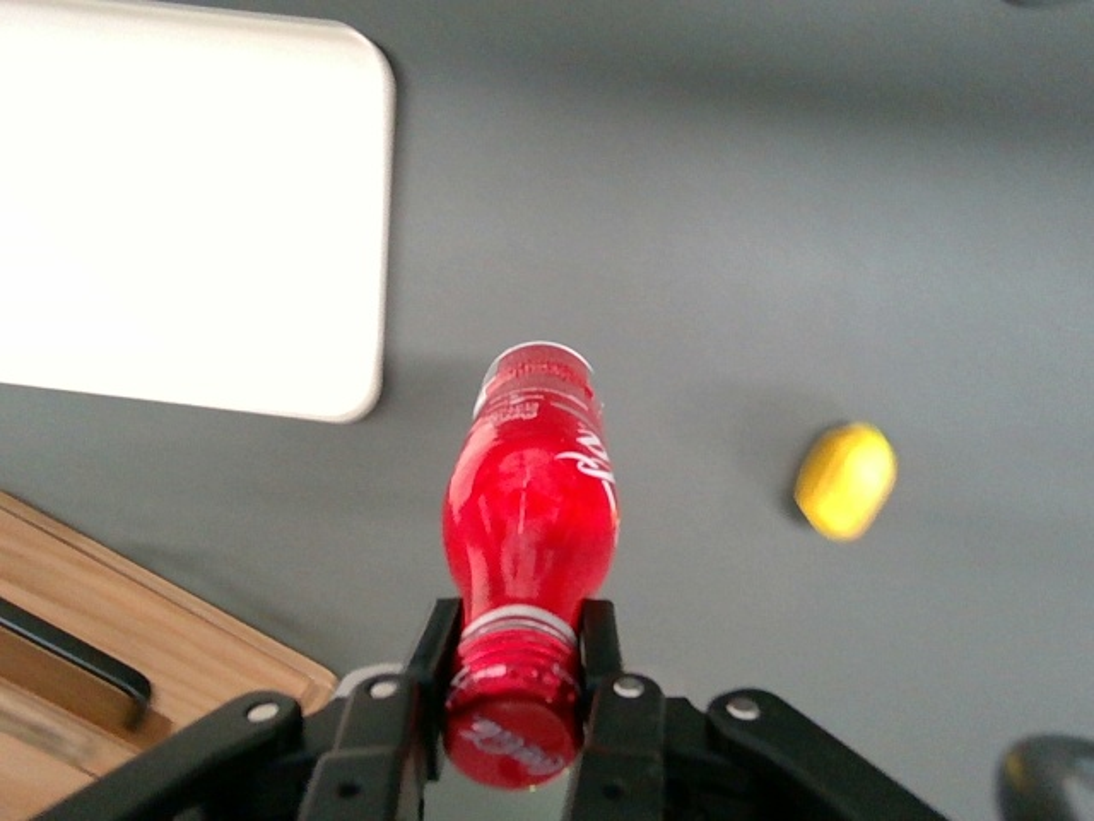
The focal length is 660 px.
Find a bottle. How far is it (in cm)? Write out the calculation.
Location: (530, 513)
Edges: (448, 566), (609, 566)
Span in pixels = 609 - 448 = 161 px
Real span ≈ 3.8 cm
Depth = focal length · real span / span in pixels = 660 · 3.8 / 161 = 15.6 cm
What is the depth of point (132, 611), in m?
0.486
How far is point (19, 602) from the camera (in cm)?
44.6
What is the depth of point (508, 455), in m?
0.161
